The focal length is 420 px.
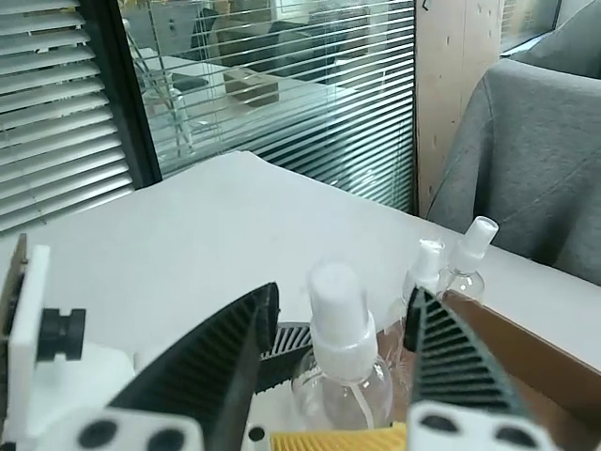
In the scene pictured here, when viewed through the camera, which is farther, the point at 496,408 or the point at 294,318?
the point at 294,318

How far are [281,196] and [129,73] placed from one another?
31.3cm

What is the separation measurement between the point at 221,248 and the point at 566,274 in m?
0.42

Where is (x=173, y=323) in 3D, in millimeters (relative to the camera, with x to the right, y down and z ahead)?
(-143, 103, 448)

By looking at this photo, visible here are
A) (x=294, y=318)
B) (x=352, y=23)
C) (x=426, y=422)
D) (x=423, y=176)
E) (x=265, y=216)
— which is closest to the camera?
(x=426, y=422)

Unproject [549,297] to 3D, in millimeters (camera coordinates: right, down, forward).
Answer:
(263, 78, 464)

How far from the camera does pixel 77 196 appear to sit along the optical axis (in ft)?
2.25

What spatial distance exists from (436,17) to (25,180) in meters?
1.07

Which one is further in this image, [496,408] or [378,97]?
[378,97]

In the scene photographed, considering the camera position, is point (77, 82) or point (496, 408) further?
point (77, 82)

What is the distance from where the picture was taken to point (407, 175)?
1.43 m

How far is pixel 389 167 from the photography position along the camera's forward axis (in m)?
1.34

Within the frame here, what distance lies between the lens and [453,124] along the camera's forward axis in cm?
142.6

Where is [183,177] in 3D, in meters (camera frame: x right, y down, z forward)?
(-0.222, -0.086, 0.751)

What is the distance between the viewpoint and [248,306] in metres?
0.12

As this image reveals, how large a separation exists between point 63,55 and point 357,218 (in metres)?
0.49

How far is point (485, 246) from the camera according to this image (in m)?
0.32

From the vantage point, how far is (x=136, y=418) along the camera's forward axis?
73 millimetres

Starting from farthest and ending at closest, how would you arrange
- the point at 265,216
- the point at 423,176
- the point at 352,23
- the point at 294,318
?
the point at 423,176
the point at 352,23
the point at 265,216
the point at 294,318

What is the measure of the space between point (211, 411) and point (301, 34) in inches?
38.12

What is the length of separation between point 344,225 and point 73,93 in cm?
45.9

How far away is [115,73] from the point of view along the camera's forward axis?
2.205 ft

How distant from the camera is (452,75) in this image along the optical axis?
1330 millimetres
